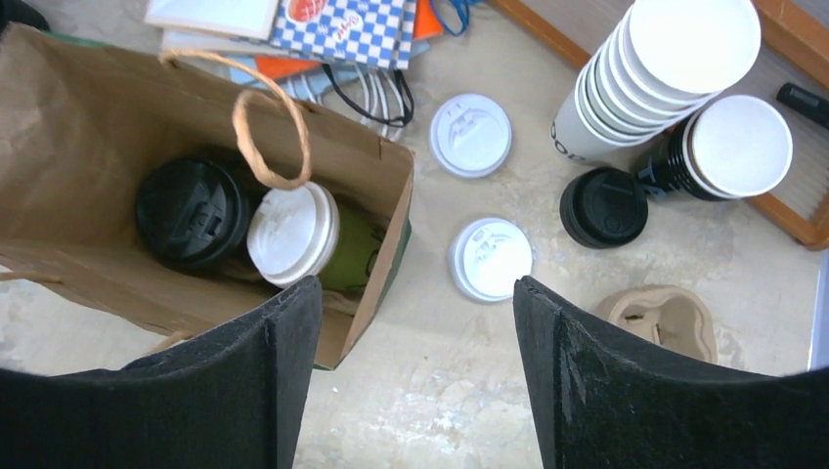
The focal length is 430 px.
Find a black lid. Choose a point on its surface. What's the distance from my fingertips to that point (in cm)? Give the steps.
Where the fingertips would meet: pixel (417, 284), depth ≈ 15.0 cm
Black lid: pixel (191, 202), depth ≈ 32.7 cm
Forward = object depth - fingertip depth = 32.7 - 15.0 = 17.7 cm
Right of the fingertips ≈ -17.8 cm
Down from the fingertips ≈ -4.5 cm
Distance = sqrt(forward^2 + right^2 + down^2) = sqrt(17.7^2 + (-17.8)^2 + (-4.5)^2) = 25.5 cm
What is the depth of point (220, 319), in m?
0.24
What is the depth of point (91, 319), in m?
0.45
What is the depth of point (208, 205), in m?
0.33
